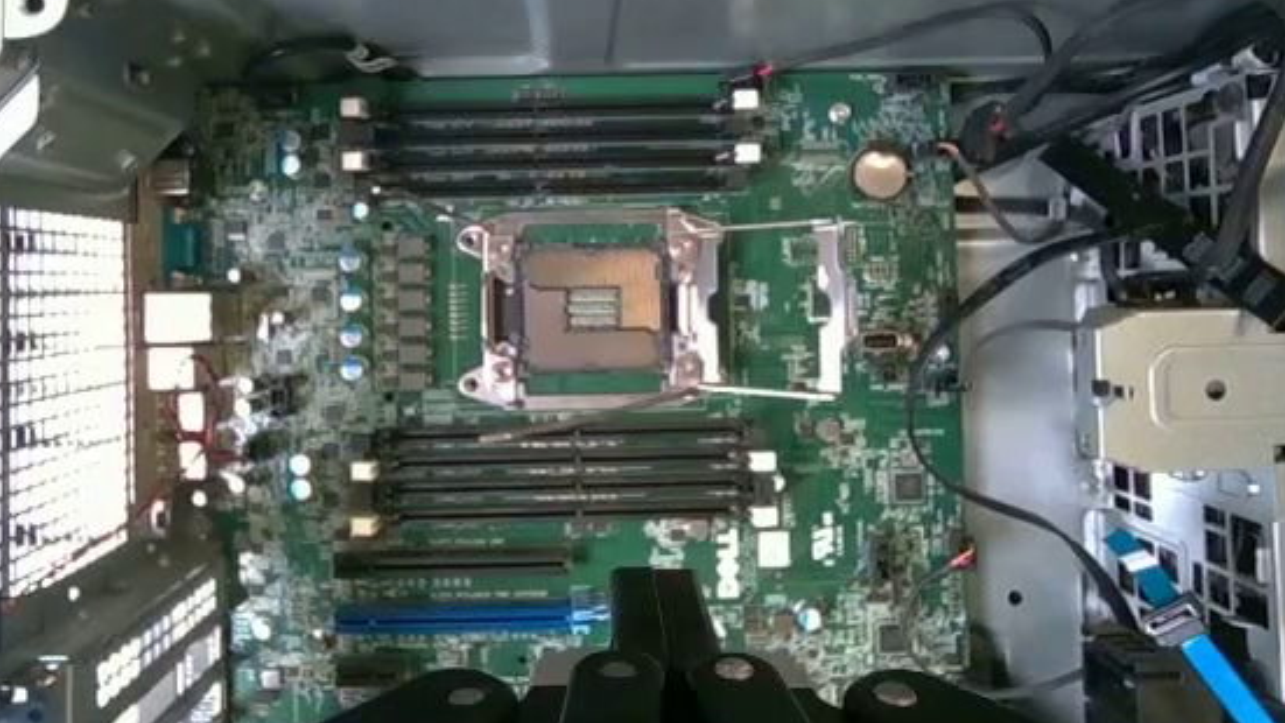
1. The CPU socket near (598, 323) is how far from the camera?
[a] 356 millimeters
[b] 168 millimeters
[a] 356 millimeters
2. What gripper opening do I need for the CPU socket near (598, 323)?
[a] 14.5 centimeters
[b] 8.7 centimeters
[b] 8.7 centimeters
